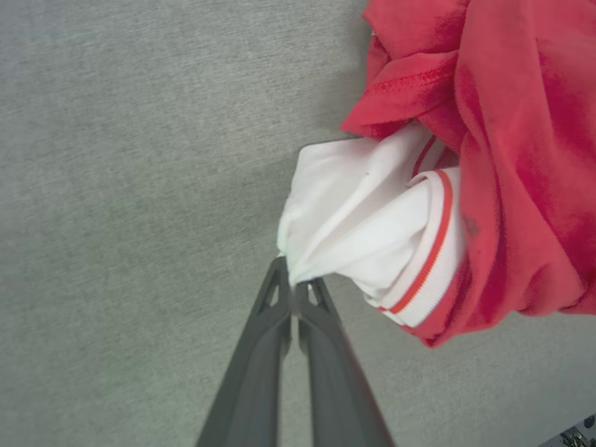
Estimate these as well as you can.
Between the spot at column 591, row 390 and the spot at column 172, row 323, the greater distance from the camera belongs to the spot at column 591, row 390.
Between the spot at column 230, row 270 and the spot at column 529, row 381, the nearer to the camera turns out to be the spot at column 230, row 270.
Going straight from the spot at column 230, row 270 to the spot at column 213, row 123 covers 80 millimetres.
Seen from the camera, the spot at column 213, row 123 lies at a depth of 162 millimetres.
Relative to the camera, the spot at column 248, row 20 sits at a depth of 167 millimetres.
